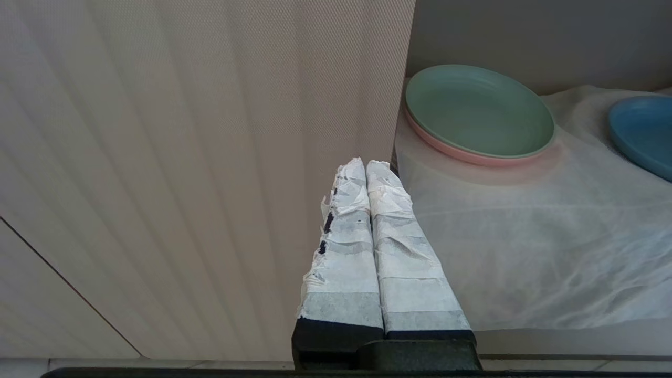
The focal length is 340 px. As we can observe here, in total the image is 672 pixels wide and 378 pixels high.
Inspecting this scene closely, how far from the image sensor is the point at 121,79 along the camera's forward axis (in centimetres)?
24.3

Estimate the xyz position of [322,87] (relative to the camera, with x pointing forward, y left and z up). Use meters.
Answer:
(0.239, 0.010, 0.074)

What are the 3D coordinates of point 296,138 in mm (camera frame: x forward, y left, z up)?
(269, 31, 44)

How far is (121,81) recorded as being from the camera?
0.799 feet

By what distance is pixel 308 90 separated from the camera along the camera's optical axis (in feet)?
0.784

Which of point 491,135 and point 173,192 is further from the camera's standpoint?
point 491,135

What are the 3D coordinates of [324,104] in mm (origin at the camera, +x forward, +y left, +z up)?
(248, 9, 65)

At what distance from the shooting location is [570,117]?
0.503m

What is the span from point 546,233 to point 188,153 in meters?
0.405

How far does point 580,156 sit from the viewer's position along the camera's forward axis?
0.458 meters

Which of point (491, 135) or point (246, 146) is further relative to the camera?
point (491, 135)

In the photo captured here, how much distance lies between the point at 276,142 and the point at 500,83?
1.452 ft

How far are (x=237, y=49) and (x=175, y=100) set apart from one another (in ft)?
0.209

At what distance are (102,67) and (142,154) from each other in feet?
0.237

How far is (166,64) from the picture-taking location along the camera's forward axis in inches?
9.19

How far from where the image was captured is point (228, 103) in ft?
0.811

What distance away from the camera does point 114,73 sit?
9.47 inches

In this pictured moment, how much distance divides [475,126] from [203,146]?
1.318 ft

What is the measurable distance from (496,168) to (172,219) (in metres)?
0.403

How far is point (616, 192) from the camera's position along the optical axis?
42.4cm

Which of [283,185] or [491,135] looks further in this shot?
[491,135]
